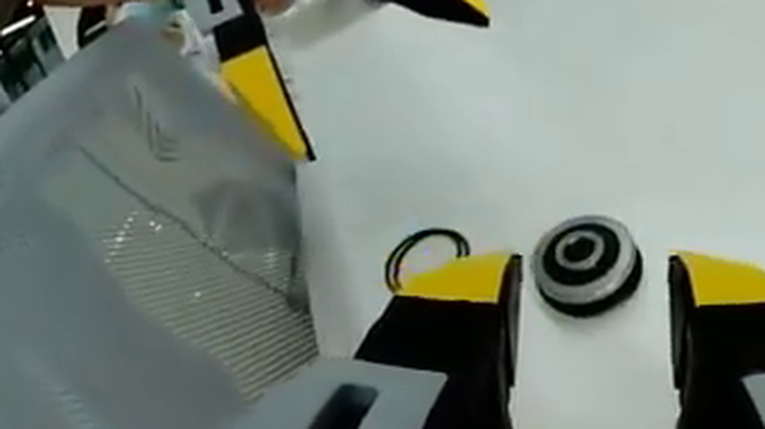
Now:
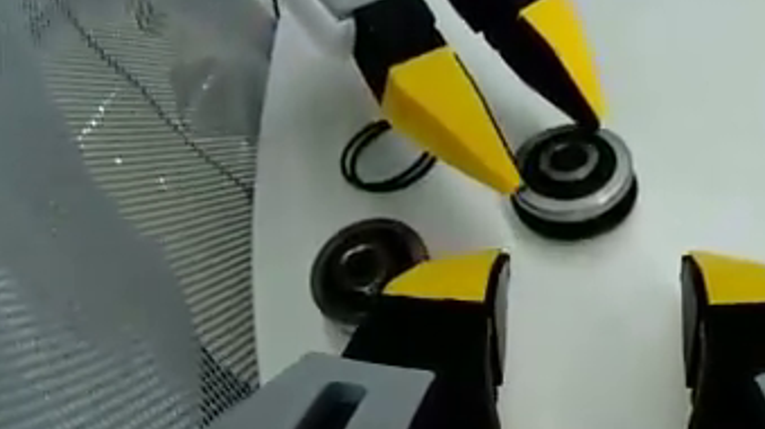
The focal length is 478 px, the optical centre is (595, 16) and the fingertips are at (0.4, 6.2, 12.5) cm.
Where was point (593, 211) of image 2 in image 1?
[603, 291]
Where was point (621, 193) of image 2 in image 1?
[627, 271]
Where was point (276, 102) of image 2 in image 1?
[311, 226]
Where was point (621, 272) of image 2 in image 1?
[630, 340]
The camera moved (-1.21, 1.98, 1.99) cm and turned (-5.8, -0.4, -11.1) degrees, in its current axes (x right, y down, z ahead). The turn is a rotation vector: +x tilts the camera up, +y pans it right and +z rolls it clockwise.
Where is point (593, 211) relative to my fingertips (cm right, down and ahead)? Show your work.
Match in image 1: (603, 291)
Lens distortion: too large to triangulate
Depth ≈ 13.7 cm
Right of the camera ≈ -0.1 cm
Down from the camera ≈ 5.9 cm
From the fingertips = (right, down, depth) - fingertips = (-0.1, 5.9, 13.7) - (0.4, 6.2, 12.5) = (-0.5, -0.3, 1.2) cm
Between the fingers? maybe
